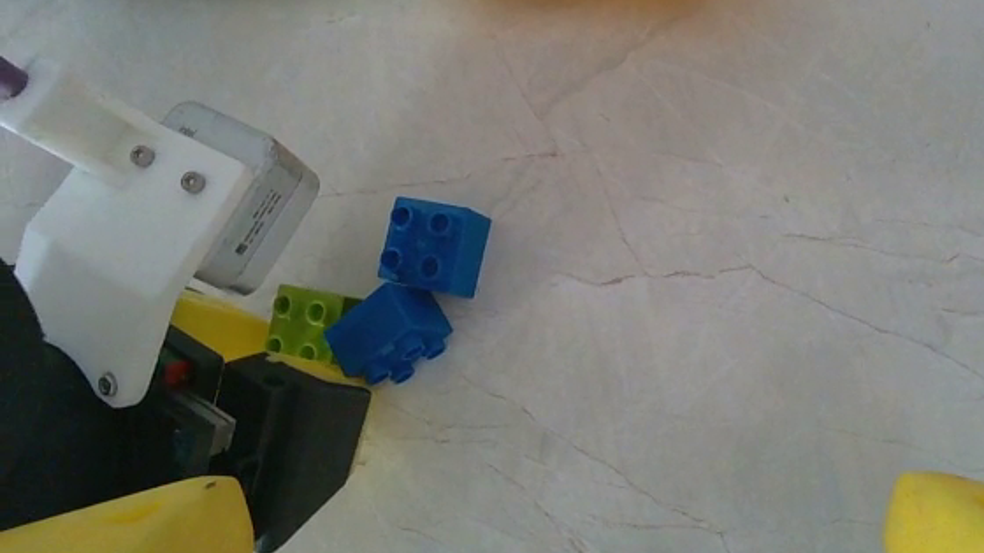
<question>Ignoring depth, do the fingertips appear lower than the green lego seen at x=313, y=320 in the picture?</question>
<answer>Yes</answer>
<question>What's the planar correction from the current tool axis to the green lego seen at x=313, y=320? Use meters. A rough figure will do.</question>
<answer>0.09 m to the left, then 0.06 m down</answer>
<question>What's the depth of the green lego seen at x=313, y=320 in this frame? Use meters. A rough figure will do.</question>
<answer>Roughly 0.26 m</answer>
